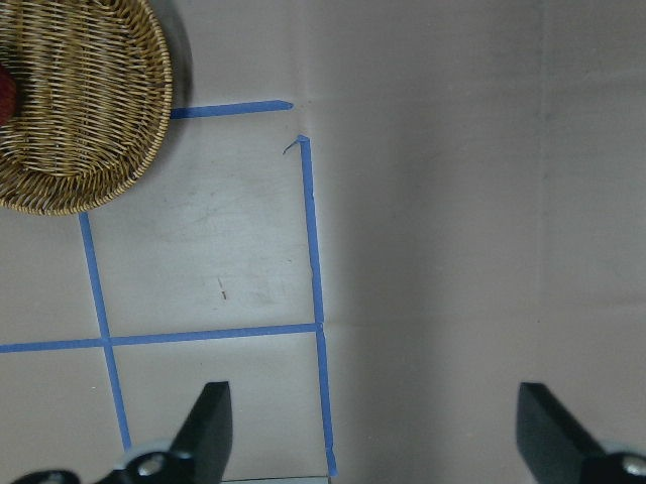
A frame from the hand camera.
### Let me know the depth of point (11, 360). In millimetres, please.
515mm

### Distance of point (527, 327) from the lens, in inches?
20.1in

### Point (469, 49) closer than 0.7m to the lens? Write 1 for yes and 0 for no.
1

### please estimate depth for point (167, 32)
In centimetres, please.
44.6cm

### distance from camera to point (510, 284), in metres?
0.500m

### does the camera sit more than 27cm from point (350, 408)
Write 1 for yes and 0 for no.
1

